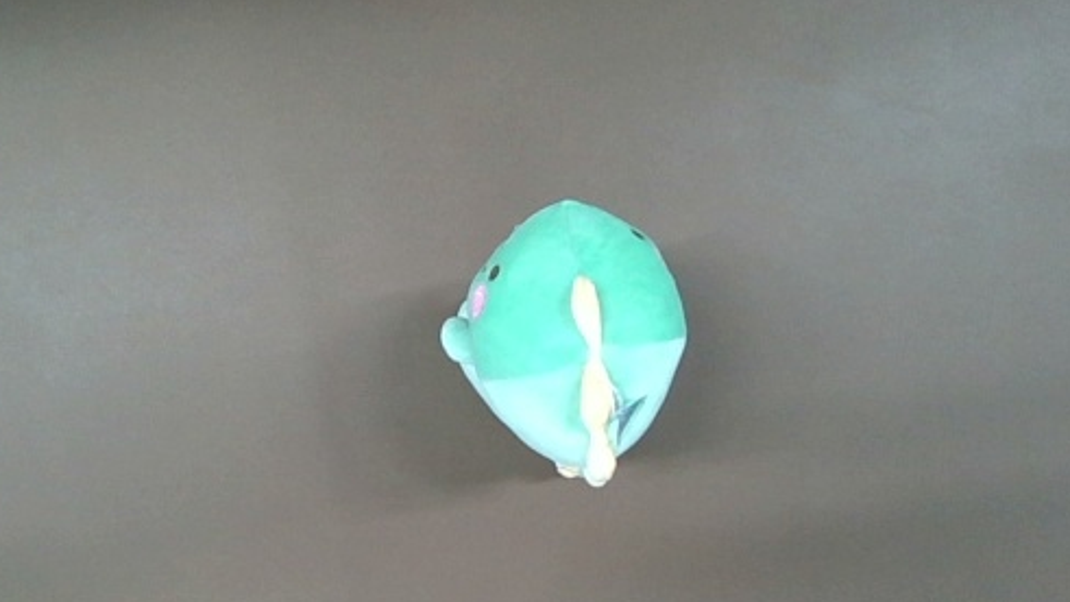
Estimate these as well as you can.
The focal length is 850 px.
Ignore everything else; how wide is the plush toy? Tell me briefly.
It's about 10.5 cm across.
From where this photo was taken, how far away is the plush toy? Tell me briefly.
It's 37.2 cm away.
